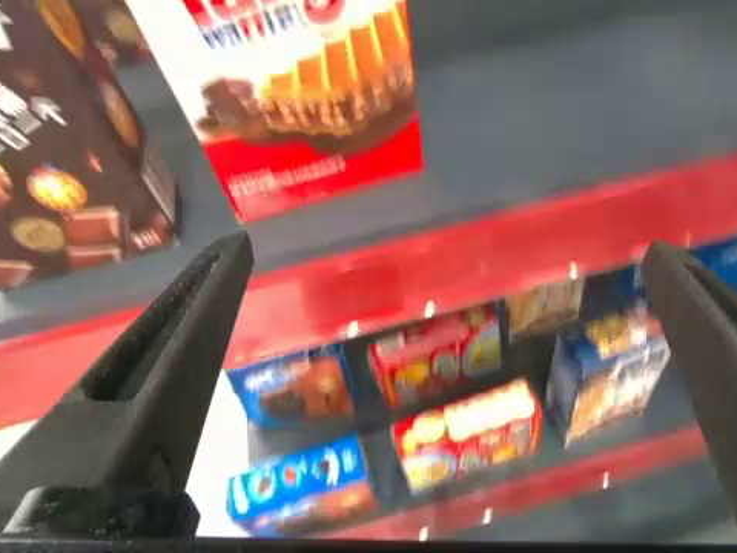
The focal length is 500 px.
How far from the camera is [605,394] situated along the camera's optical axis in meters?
0.490

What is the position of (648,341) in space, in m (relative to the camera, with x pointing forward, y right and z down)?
(0.447, 0.262, 0.061)

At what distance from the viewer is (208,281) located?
10.5 centimetres

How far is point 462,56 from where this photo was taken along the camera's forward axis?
0.355 m

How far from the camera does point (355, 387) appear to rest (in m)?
0.644

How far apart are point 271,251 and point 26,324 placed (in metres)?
0.132

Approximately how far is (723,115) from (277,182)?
27.1cm

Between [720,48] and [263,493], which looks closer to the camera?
[720,48]

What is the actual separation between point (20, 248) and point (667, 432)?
600mm

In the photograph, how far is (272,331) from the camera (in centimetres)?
25.4

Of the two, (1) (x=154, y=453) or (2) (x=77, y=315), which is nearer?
(1) (x=154, y=453)

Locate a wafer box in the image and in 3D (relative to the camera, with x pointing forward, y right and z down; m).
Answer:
(306,92), at (0.247, -0.030, -0.089)

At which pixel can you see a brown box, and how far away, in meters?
(29, 139), 0.245 meters

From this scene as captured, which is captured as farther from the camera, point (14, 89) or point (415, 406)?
point (415, 406)

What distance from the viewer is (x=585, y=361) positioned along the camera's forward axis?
0.455 metres

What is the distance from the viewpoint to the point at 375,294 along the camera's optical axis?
0.250 meters

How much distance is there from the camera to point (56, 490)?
6.5 centimetres

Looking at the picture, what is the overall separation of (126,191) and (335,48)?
132 millimetres

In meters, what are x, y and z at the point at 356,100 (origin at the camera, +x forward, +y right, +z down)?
(0.253, -0.005, -0.088)
